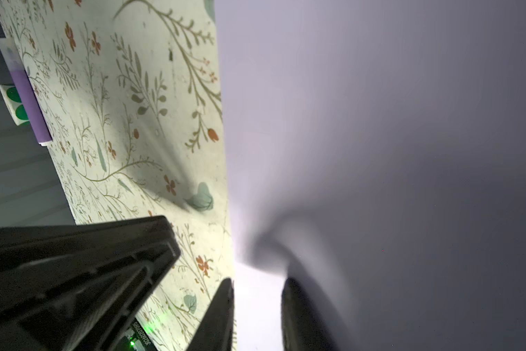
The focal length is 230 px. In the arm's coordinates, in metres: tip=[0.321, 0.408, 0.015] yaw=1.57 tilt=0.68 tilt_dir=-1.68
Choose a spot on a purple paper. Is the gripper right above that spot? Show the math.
Purple paper: pixel (8, 48)
Where the gripper would land: (274, 276)
Gap right in the image ~ -0.404 m
Gap up in the image ~ 0.089 m
Image right, in the arm's axes = (cos(yaw), sin(yaw)) = (cos(1.57), sin(1.57)) = (0.001, 1.000)
Image up, in the arm's axes = (-sin(yaw), cos(yaw)) = (-1.000, 0.001)
Move = gap right * image right + gap up * image up = -0.404 * (0.001, 1.000) + 0.089 * (-1.000, 0.001) = (-0.089, -0.404) m
New position = tip + move = (0.321, 0.408) + (-0.089, -0.404) = (0.232, 0.004) m
Length of the move = sqrt((-0.089)**2 + (-0.404)**2) = 0.414 m
Lined up (within 0.02 m)? 0.414 >= 0.02, so no
